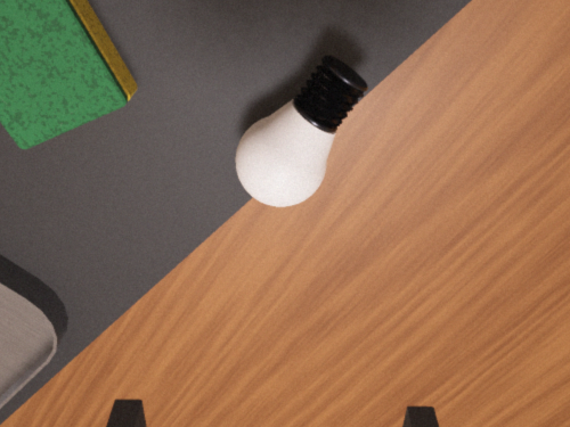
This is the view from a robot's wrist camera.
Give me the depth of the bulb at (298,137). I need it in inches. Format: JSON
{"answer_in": 9.9}
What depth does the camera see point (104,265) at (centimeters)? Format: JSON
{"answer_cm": 34.3}
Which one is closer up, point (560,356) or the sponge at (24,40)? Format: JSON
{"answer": "sponge at (24,40)"}
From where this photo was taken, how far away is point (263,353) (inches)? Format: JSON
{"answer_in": 15.0}
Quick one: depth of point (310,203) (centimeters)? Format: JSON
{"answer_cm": 31.5}
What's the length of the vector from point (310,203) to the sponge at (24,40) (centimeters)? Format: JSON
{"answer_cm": 16.4}
